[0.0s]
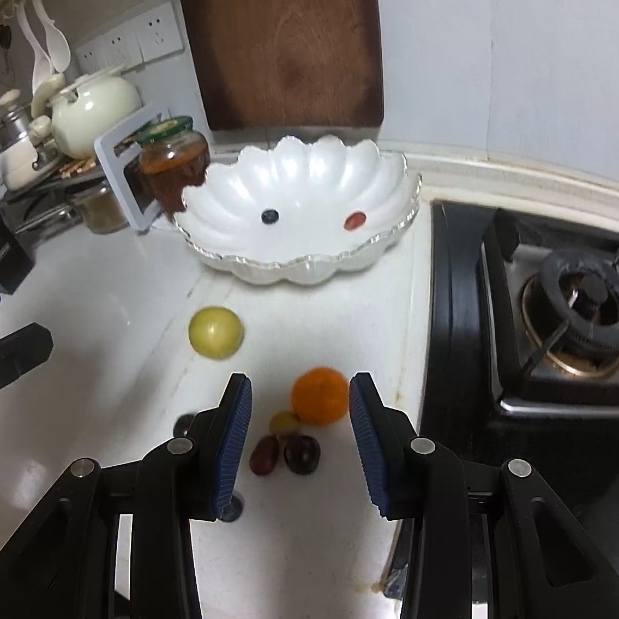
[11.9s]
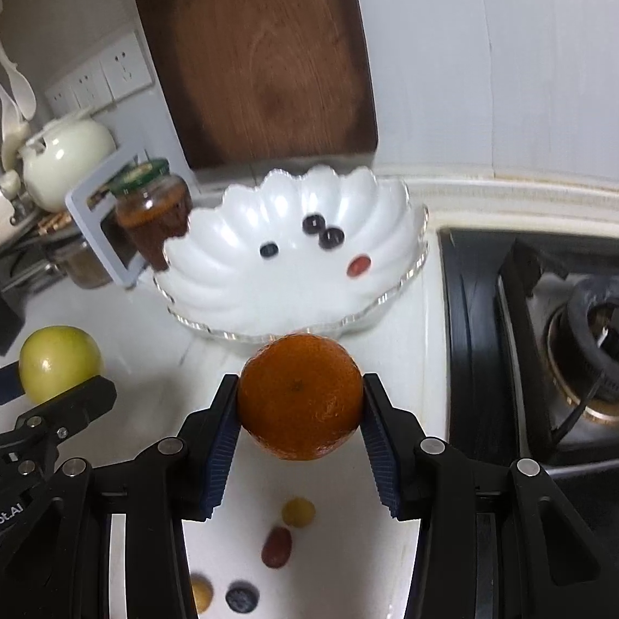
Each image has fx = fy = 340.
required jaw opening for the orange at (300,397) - 0.042 m
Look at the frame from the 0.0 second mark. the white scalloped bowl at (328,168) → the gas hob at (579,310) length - 0.371 m
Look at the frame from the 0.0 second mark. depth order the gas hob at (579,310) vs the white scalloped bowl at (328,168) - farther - the white scalloped bowl
